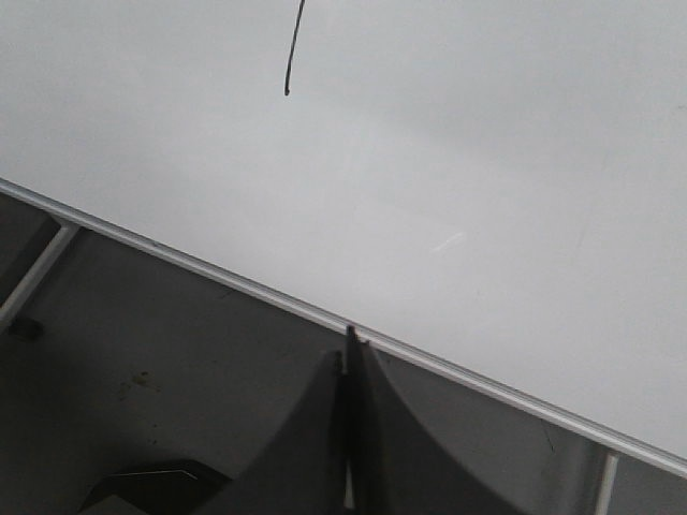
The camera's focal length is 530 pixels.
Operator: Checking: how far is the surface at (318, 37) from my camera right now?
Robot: Measured from the camera, the surface at (318, 37) is 36.2 cm away.
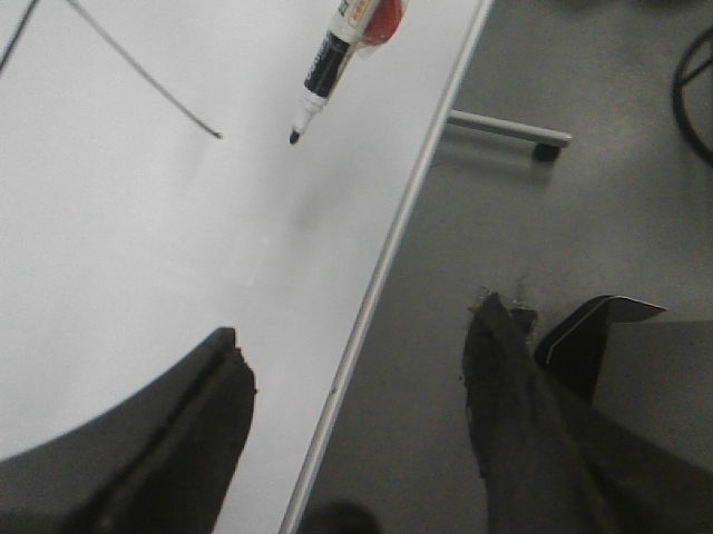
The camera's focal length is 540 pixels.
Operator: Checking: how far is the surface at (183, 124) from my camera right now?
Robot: Measured from the camera, the surface at (183, 124) is 35.2 cm away.
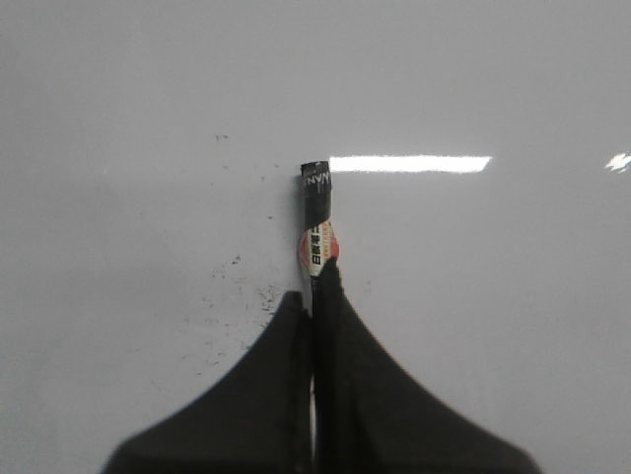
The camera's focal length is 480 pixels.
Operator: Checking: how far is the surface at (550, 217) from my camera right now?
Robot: Measured from the camera, the surface at (550, 217) is 36.9 cm away.
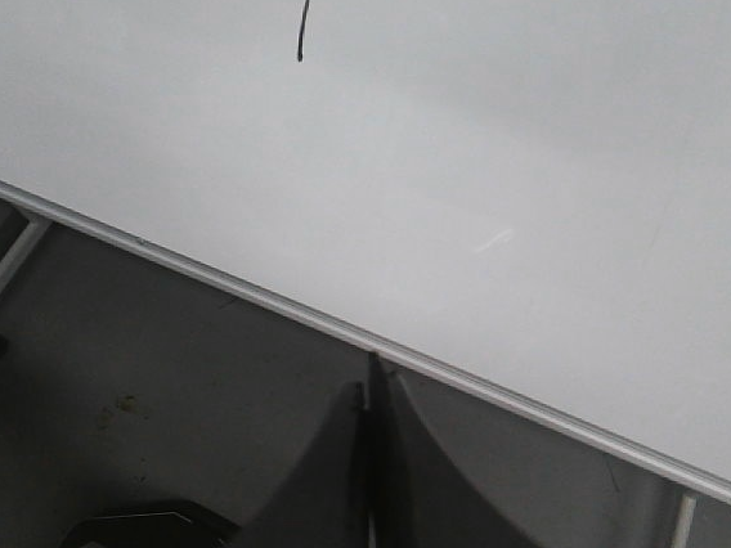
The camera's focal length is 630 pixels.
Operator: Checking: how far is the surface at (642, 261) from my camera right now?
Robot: Measured from the camera, the surface at (642, 261) is 36.5 cm away.
